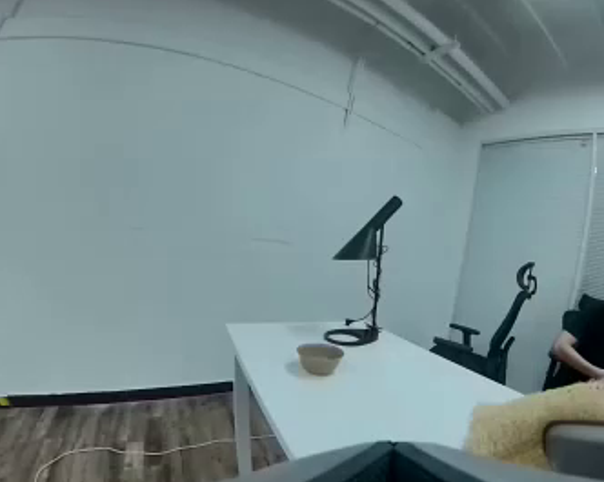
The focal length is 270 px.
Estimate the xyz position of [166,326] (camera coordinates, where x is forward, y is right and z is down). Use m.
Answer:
(1.616, -0.832, 0.471)

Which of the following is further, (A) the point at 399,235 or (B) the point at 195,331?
(A) the point at 399,235

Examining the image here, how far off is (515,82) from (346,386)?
3.169 m

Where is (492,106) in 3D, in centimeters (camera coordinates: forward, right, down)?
(227.9, 174.9, -145.7)

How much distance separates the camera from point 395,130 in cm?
231.4

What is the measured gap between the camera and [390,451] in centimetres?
7.8

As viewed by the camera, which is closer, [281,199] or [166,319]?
[166,319]

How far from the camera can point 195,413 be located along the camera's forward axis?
1429 millimetres

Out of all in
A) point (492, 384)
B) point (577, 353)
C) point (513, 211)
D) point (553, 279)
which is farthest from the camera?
point (513, 211)

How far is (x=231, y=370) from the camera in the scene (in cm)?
176.6

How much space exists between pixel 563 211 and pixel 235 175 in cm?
236.9

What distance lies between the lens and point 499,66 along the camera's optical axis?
222.6cm

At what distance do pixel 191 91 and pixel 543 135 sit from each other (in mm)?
2633

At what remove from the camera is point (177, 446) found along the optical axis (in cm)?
113.0

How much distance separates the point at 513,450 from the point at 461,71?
9.160ft

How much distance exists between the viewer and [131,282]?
1.547 metres

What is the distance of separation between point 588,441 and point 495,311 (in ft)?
7.950

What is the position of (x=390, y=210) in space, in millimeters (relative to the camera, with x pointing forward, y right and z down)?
(907, 289, -112)

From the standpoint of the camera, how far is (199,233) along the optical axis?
1.715m

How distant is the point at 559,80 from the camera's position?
5.554 feet

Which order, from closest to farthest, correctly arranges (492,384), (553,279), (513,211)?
(492,384) < (553,279) < (513,211)

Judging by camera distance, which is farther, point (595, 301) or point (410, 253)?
point (410, 253)

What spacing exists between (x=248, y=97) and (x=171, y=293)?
128.9 cm
